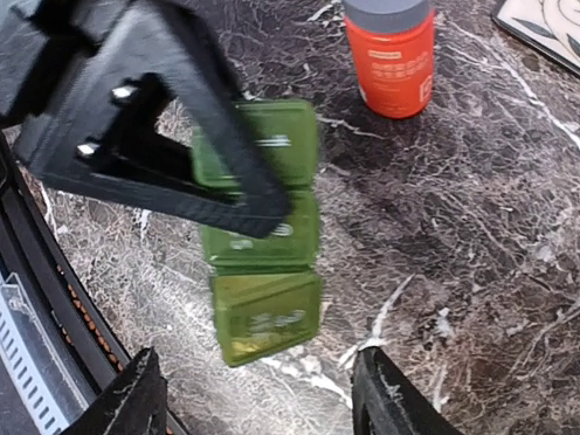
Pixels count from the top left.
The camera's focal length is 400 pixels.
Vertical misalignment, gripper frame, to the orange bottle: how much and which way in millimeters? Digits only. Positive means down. -57
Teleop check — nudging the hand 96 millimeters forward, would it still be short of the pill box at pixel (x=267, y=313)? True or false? false
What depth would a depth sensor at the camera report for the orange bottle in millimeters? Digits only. 202
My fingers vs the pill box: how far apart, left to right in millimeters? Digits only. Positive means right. 3
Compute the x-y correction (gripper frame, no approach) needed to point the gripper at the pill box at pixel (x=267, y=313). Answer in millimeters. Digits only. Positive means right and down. (3, 22)
